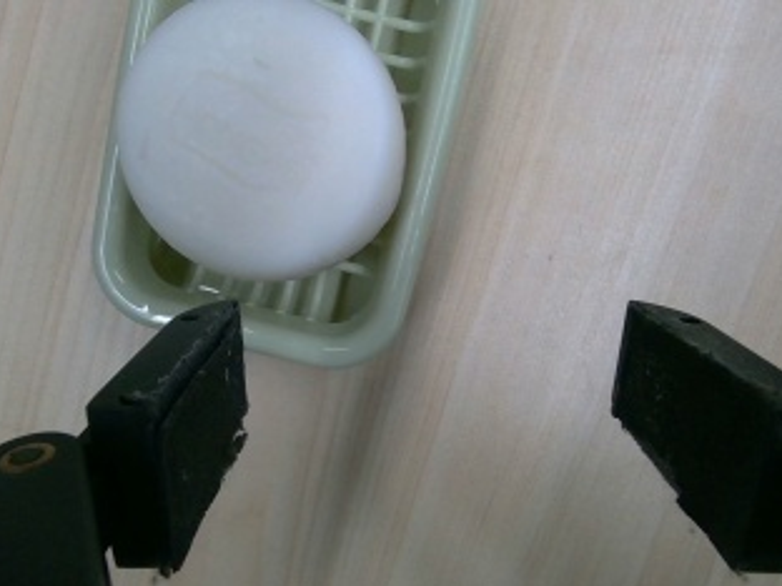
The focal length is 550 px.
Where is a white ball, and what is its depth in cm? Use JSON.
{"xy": [264, 131], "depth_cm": 11.7}
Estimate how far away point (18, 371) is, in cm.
18.0
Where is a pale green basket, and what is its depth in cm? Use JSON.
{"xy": [322, 319], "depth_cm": 15.8}
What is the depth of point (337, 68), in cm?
11.6
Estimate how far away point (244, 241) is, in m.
0.121
